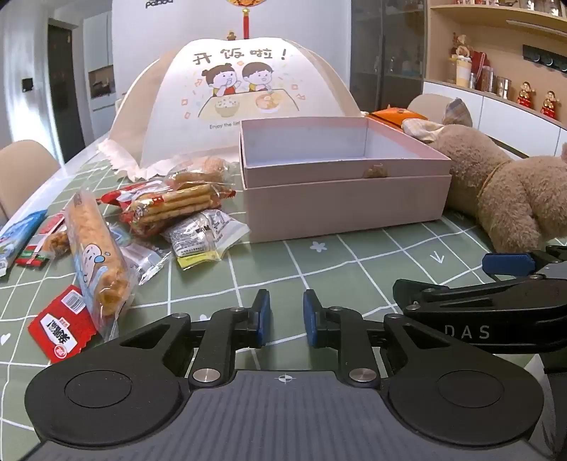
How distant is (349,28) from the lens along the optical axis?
5.290 feet

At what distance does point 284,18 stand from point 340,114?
174.9 cm

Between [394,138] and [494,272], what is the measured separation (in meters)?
0.209

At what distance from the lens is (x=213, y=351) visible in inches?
2.74

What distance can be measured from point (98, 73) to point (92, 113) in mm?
657

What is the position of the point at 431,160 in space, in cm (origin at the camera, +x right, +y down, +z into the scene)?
(13.6, -6.7, 21.0)

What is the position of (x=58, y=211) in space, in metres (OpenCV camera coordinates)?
(-0.334, -0.033, 0.286)

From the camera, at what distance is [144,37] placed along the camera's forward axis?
1.271 meters

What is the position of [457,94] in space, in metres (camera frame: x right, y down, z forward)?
(0.860, -0.693, 0.970)

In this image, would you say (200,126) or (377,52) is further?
(377,52)

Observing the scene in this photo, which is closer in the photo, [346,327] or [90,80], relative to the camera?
[346,327]

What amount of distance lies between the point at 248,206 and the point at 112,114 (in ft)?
13.928

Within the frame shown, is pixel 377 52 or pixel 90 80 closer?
pixel 377 52

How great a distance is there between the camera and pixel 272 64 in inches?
16.18

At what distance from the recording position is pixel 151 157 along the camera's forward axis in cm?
37.6

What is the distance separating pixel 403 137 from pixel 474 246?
158 millimetres

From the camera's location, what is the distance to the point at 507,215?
0.180 meters

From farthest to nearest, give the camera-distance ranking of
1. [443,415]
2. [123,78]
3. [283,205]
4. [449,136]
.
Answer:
[123,78] → [449,136] → [283,205] → [443,415]

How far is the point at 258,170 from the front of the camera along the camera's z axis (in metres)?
0.196

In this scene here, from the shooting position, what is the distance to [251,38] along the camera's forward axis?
152.4cm

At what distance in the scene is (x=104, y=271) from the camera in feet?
0.449

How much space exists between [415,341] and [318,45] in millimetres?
2208

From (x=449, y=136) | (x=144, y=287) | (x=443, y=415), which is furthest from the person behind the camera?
(x=449, y=136)
